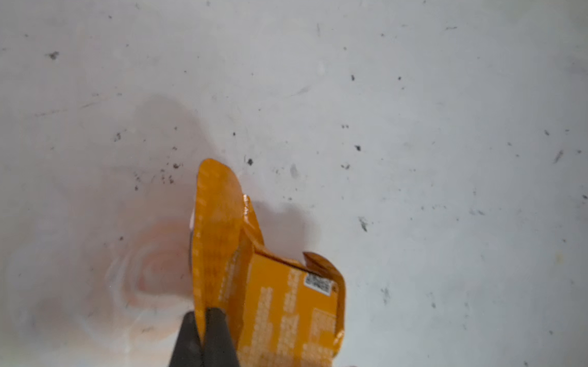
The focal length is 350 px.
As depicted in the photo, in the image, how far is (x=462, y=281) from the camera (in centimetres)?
19.5

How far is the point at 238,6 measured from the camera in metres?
0.130

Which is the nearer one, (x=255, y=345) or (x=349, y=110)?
(x=255, y=345)

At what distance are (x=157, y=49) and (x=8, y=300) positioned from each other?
0.300ft

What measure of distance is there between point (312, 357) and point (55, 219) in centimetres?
9.0

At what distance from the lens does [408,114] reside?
0.176 meters

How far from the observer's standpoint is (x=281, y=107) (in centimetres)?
14.2

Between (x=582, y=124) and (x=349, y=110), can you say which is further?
(x=582, y=124)

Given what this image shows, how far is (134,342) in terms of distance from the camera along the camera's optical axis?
0.116m

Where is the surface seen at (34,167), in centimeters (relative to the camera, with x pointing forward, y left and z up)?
(9.6, 8.3, 0.4)

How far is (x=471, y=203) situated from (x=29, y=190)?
0.194 metres

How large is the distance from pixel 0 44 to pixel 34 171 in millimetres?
40

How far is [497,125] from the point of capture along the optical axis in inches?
8.14

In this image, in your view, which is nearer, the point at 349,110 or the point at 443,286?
the point at 349,110

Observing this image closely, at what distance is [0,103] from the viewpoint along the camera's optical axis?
8.9 cm

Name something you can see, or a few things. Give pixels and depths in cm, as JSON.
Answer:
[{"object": "orange packet", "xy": [280, 319], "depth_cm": 11.1}]

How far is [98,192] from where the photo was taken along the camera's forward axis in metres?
0.106

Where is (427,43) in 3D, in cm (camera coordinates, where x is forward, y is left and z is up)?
(18.2, -6.2, 6.4)
